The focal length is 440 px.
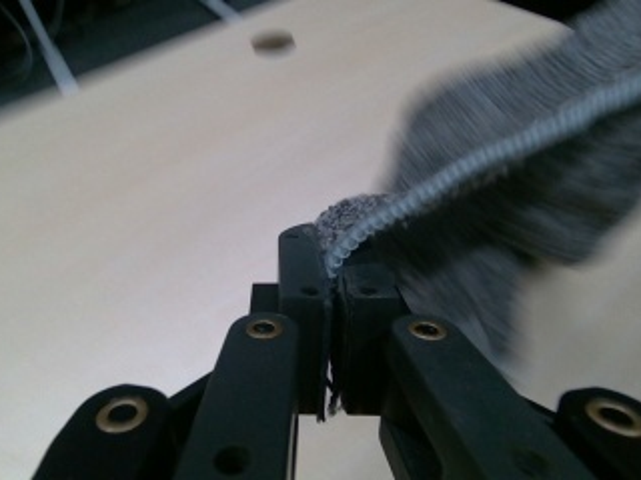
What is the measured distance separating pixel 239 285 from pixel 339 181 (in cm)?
12.1

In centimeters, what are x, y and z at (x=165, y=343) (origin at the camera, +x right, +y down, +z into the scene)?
(-9.7, 6.4, 26.3)

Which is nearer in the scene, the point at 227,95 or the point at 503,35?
the point at 227,95

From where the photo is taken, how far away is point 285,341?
2.77 inches

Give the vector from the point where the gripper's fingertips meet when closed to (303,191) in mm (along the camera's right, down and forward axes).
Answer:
(-14, -46, 231)

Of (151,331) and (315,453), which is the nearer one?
(315,453)

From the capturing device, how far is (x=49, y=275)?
0.970 ft

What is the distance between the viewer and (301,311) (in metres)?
0.08

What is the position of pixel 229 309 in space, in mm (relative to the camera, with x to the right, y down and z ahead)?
(-59, 45, 278)

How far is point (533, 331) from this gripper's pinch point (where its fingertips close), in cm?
20.5

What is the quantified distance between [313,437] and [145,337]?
12.1 cm

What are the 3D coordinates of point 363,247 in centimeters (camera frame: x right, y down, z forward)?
(0.9, 0.2, 10.0)

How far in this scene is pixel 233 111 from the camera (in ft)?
1.36

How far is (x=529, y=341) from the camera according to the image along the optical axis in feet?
0.87

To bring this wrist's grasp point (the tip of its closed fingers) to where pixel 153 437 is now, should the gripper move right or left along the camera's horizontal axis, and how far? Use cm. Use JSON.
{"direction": "left", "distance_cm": 2.1}

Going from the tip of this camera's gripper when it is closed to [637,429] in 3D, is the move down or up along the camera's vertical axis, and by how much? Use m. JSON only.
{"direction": "down", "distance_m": 0.016}

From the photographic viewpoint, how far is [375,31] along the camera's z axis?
50.7 cm

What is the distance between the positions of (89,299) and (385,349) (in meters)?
0.27

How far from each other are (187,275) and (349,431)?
14.7 cm

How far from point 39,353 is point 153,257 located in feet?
0.31

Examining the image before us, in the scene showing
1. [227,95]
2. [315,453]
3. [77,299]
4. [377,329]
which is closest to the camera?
[377,329]

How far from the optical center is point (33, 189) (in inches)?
13.82

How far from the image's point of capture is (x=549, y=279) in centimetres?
29.1

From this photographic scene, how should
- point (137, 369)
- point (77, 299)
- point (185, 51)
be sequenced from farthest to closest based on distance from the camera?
point (185, 51) → point (77, 299) → point (137, 369)

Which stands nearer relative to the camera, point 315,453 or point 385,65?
point 315,453

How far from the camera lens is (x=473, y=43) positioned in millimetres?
482

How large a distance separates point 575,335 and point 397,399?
236mm
